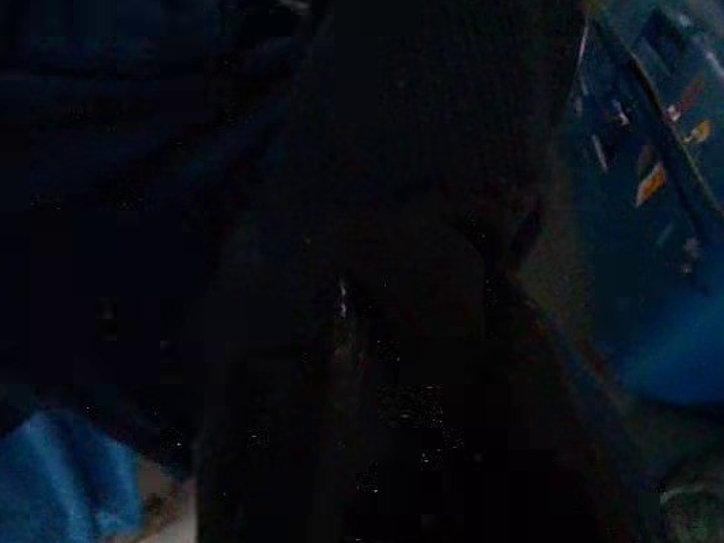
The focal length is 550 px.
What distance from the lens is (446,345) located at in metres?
0.070

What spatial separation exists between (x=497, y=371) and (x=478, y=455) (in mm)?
10

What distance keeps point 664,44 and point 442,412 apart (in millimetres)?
550

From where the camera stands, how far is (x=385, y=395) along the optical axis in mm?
68

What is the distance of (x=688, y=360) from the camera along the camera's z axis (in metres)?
0.413

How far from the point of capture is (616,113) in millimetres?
556

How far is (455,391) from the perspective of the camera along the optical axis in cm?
6.7

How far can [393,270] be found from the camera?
0.246 feet

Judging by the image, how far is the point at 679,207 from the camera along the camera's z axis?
16.27 inches

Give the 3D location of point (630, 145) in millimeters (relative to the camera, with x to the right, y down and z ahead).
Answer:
(254, -119, 511)

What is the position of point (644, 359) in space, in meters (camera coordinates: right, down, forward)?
(0.230, 0.071, 0.441)

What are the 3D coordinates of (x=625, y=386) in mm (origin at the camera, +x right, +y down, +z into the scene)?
(226, 98, 465)

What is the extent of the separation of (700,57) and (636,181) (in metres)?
0.109

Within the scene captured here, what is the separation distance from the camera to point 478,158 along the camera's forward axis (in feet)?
0.262

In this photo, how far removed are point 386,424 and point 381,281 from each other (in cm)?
1.9

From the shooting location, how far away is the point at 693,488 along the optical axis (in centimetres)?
39.9
